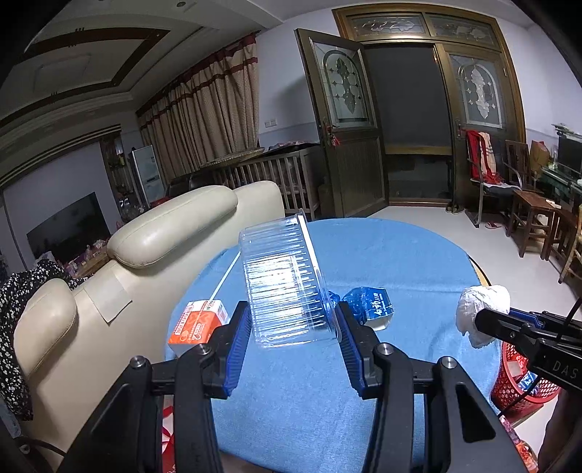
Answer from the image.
**Q: distance between the surface at (260, 167) and the surface at (370, 314)?**
2.15 m

**What's the camera depth reading for the surface at (467, 146)?**
1.68 m

**Is it more than 1 m from the camera to the surface at (260, 167)? True or false?**
True

**If I'm looking through this camera, how far away is the surface at (123, 244)?**
0.50 m

**From this vantage point, how far off is the surface at (370, 314)?**
0.38 m

**I want the one farther from the camera, the surface at (317, 119) or the surface at (418, 310).**
The surface at (317, 119)

**What's the depth to the surface at (476, 231)?**
1.57 m

